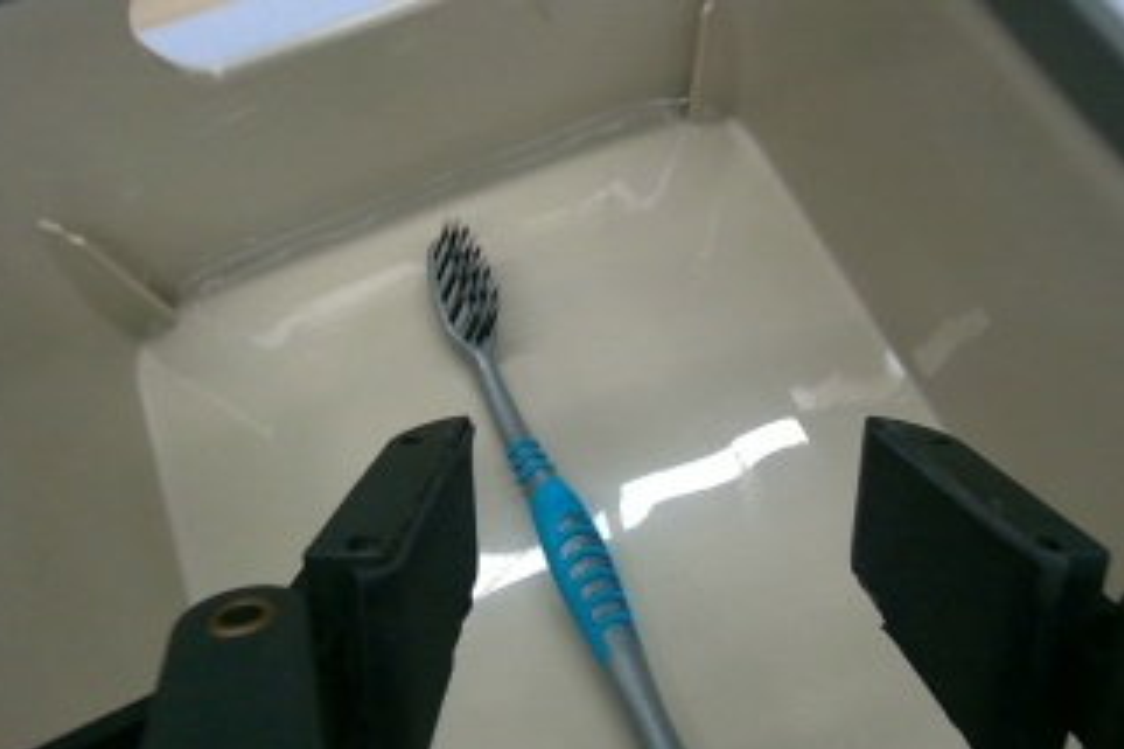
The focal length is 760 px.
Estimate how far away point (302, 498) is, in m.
0.177
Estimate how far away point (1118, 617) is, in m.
0.066
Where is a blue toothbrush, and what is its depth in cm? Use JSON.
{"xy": [565, 544], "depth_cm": 15.9}
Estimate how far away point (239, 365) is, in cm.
18.9
